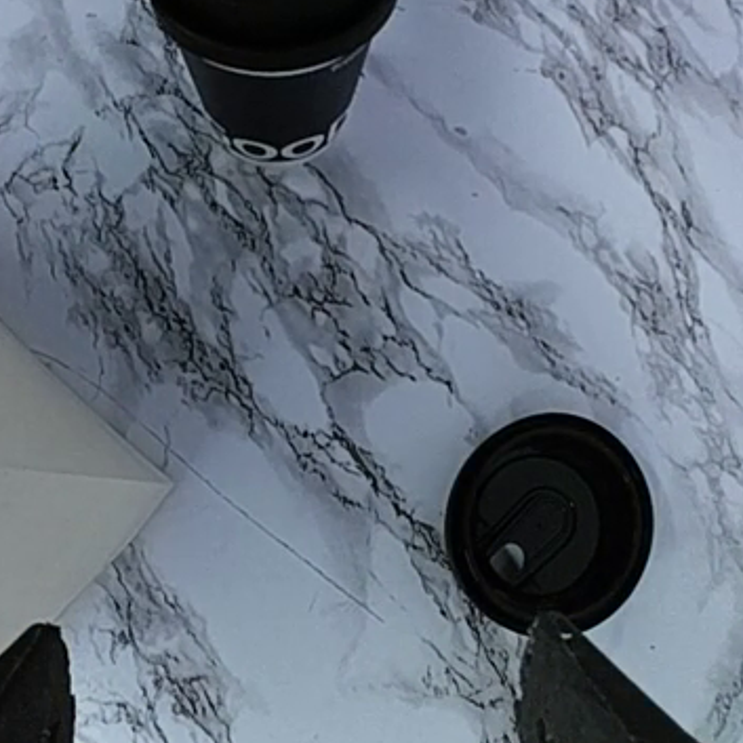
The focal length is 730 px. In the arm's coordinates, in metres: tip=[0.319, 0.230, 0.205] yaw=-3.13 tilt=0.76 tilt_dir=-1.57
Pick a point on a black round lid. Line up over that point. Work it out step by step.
Black round lid: at (548, 504)
Going straight down, the gripper lands at: (289, 571)
Error right in the image ≈ 0.107 m
Error up in the image ≈ 0.023 m
Image right, in the arm's axes = (cos(yaw), sin(yaw)) = (cos(-3.13), sin(-3.13)) = (-1.000, -0.012)
Image up, in the arm's axes = (-sin(yaw), cos(yaw)) = (0.012, -1.000)
Move = error right × image right + error up × image up = 0.107 × (-1.000, -0.012) + 0.023 × (0.012, -1.000) = (-0.107, -0.024) m
Target = tip + move = (0.319, 0.230) + (-0.107, -0.024) = (0.212, 0.206) m
Length of the move = √((-0.107)² + (-0.024)²) = 0.110 m
Lined up already (within 0.02 m)? 0.110 ≥ 0.02, so no
